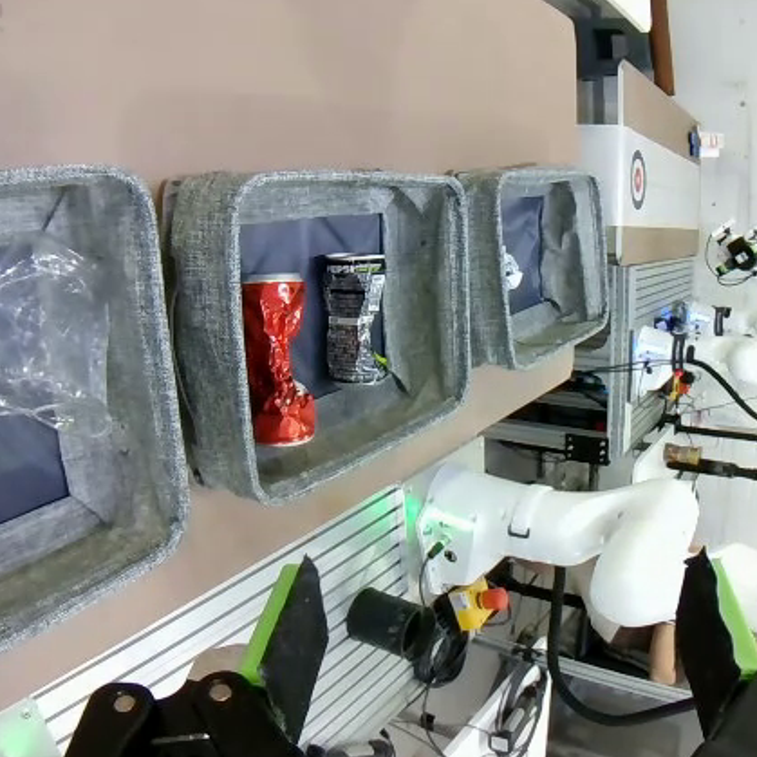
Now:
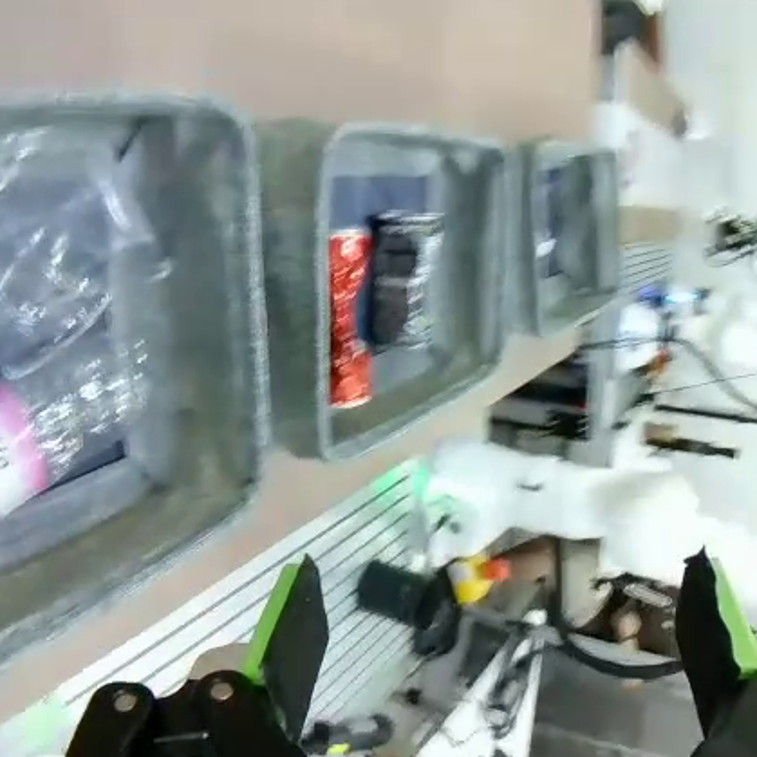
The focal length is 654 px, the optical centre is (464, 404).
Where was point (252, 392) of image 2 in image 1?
[169, 438]
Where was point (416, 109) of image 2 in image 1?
[367, 148]
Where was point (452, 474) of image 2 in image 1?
[445, 503]
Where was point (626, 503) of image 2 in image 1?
[616, 531]
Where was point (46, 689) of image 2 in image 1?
[5, 705]
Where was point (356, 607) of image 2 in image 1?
[348, 636]
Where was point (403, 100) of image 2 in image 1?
[352, 140]
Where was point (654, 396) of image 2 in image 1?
[677, 418]
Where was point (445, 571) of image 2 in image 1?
[445, 599]
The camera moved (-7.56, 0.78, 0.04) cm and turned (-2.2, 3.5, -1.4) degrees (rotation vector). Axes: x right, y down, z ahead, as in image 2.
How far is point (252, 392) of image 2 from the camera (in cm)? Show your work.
Match in image 1: (169, 438)
Lens distortion: too large to triangulate
Depth by eye ≈ 33.7 cm
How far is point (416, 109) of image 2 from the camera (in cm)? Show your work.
Match in image 1: (367, 148)
Lens distortion: too large to triangulate
Depth by eye ≈ 55.8 cm
